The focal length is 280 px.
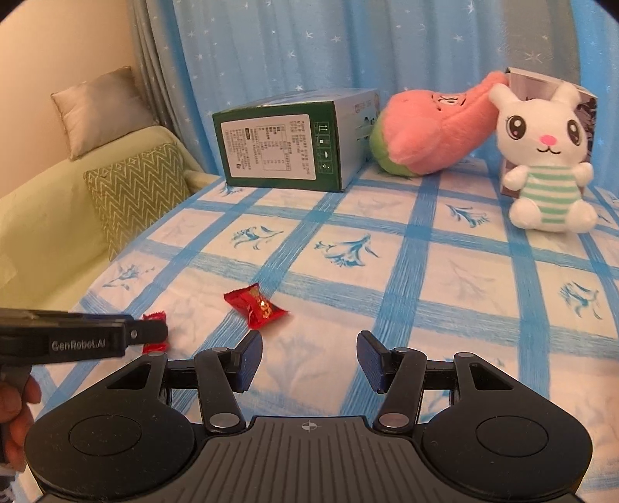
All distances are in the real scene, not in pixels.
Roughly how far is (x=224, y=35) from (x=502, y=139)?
0.98 meters

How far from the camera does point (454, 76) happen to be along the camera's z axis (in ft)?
1.57

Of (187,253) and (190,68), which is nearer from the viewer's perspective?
(187,253)

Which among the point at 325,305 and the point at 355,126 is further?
the point at 355,126

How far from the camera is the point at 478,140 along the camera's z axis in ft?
1.09

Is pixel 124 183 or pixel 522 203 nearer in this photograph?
pixel 522 203

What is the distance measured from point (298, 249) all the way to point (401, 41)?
0.56 meters

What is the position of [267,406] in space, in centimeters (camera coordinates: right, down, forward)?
(-2.7, 9.0, 17.2)

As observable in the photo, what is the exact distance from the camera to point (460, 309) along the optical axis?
207 mm

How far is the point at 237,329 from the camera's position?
226 mm

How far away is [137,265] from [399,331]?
307mm

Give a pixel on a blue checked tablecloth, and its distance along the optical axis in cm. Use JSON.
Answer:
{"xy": [387, 271], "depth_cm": 25.4}

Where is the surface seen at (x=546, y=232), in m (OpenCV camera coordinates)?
(0.286, -0.042, 0.260)

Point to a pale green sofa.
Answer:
[46,209]

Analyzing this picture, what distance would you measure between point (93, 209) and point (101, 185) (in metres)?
0.14

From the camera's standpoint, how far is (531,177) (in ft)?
0.79

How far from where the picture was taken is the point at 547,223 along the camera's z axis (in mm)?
242

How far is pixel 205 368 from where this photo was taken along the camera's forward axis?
3.15 inches

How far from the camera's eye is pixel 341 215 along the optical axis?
0.34 m
